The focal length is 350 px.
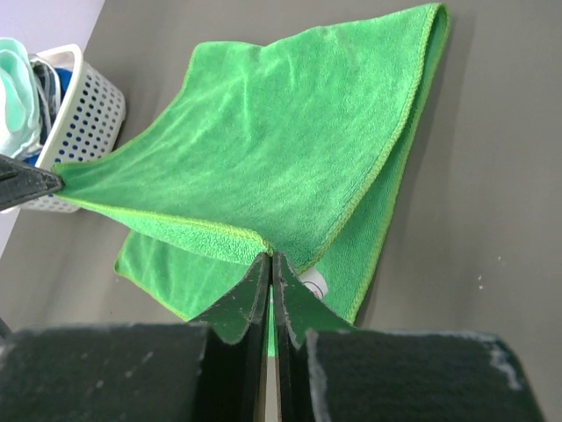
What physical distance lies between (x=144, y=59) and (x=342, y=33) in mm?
357

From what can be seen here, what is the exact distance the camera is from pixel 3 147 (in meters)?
0.407

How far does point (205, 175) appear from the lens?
0.338m

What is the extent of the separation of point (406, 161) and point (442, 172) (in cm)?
2.6

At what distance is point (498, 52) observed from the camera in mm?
220

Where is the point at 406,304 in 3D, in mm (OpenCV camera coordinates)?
(77, 55, 209)

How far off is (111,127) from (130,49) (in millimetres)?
177

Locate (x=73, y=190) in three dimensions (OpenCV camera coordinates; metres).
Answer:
(-0.194, -0.022, 0.319)

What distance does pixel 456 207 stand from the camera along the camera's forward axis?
20.9cm

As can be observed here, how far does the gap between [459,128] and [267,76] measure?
188mm

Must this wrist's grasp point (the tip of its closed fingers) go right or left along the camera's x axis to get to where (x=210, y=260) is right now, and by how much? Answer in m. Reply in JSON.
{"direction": "left", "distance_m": 0.060}

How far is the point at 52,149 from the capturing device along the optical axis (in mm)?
410

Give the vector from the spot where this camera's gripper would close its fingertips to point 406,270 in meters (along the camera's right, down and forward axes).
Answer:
(0.082, 0.015, 0.066)

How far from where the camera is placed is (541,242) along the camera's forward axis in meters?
0.179

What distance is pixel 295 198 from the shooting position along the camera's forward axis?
0.886 ft

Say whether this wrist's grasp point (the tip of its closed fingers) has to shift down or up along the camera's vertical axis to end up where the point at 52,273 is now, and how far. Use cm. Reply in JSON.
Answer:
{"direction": "down", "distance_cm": 6.7}

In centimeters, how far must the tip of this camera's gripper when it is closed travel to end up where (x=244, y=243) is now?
2.4

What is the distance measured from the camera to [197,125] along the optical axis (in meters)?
0.378

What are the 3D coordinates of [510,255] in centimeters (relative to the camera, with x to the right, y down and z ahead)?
(12.5, 2.3, 18.6)

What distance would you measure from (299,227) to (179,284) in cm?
14.7

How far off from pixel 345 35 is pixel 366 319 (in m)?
0.229

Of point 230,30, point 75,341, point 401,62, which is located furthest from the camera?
point 230,30

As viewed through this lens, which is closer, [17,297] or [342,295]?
[342,295]

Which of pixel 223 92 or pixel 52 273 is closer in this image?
pixel 223 92

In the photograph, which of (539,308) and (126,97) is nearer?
(539,308)

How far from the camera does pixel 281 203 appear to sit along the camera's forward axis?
27.5 cm

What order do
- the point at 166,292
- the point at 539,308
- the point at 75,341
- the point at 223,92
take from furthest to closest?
the point at 223,92
the point at 166,292
the point at 539,308
the point at 75,341
